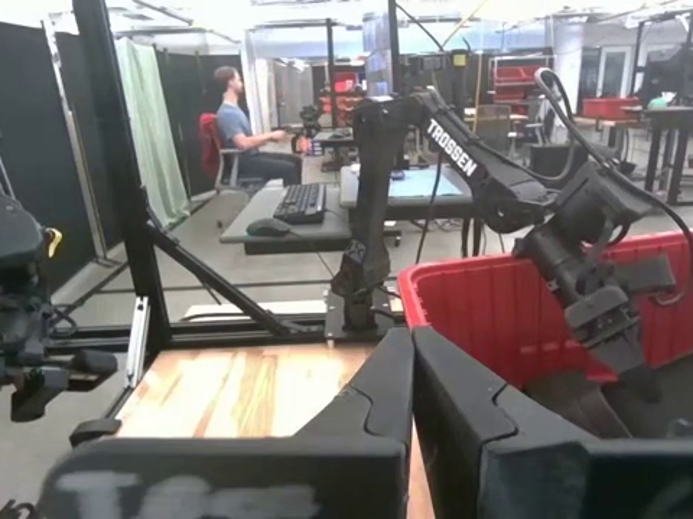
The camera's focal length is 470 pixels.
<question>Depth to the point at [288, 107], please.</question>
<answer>About 4.84 metres</answer>
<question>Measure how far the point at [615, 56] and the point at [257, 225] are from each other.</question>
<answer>About 4.94 metres</answer>
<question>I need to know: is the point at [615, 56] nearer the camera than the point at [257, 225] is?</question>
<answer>No</answer>
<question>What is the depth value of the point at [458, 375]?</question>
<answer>About 0.08 metres</answer>
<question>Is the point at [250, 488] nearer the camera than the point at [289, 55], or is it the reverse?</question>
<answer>The point at [250, 488]</answer>
